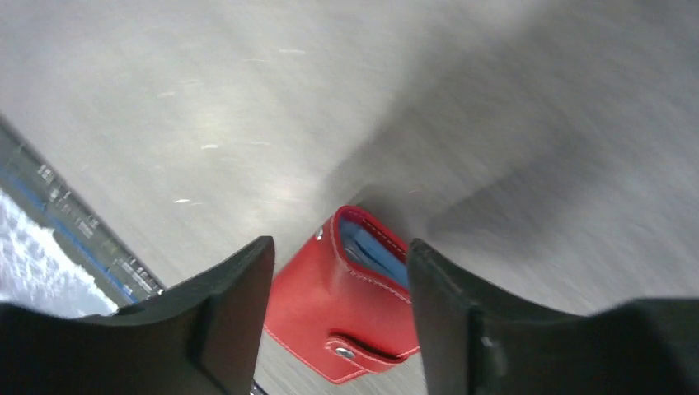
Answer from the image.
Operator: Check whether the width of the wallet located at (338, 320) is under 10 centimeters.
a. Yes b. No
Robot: a.
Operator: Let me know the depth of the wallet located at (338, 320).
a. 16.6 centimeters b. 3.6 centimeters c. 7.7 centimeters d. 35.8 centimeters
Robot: a.
